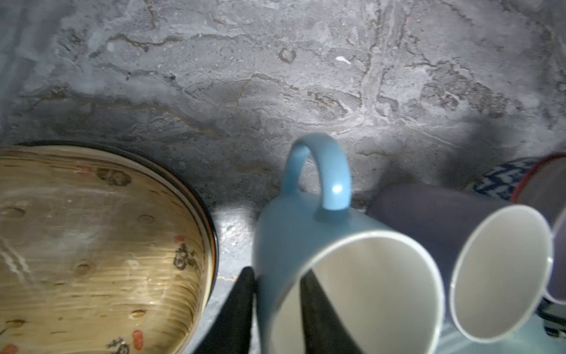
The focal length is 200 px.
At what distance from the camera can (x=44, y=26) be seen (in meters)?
0.124

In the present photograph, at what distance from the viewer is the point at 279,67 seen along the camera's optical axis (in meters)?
0.161

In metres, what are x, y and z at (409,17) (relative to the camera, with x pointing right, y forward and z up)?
(0.123, 0.185, 0.130)

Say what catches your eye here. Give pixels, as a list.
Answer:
- light-blue mug (290, 232)

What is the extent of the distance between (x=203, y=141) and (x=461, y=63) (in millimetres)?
266

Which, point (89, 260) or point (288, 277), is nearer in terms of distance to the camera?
point (288, 277)

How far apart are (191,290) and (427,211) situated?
0.180 metres

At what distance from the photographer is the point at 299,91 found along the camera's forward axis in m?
0.168

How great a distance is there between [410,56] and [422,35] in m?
0.023

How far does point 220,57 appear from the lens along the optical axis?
150mm

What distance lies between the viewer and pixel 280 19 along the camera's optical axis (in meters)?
0.157

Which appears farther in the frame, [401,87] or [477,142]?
[477,142]

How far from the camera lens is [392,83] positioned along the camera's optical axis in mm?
189

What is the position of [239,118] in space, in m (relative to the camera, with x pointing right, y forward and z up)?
(-0.031, 0.159, 0.036)

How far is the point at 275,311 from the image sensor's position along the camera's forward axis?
0.221 ft

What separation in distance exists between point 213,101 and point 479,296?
0.242 m

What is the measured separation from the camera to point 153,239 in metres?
0.122

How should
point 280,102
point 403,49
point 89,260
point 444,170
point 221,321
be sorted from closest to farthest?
point 221,321
point 89,260
point 280,102
point 403,49
point 444,170
